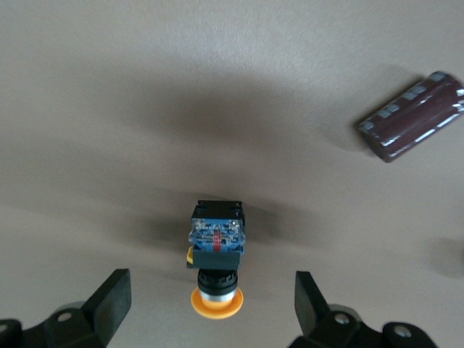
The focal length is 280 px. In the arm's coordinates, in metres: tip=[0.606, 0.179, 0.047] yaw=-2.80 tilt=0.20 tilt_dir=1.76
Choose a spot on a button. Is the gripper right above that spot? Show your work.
Button: pixel (216, 250)
Where the gripper would land: (218, 254)
Error right in the picture ≈ -0.001 m
Error up in the picture ≈ 0.003 m
Picture right, in the arm's axes = (cos(yaw), sin(yaw)) = (cos(-2.80), sin(-2.80)) = (-0.942, -0.335)
Picture up, in the arm's axes = (-sin(yaw), cos(yaw)) = (0.335, -0.942)
Move = error right × picture right + error up × picture up = -0.001 × (-0.942, -0.335) + 0.003 × (0.335, -0.942) = (0.002, -0.002) m
New position = tip + move = (0.606, 0.179) + (0.002, -0.002) = (0.608, 0.177) m
Length of the move = √(0.002² + (-0.002)²) = 0.003 m
Lined up (within 0.02 m)? 0.003 < 0.02, so yes
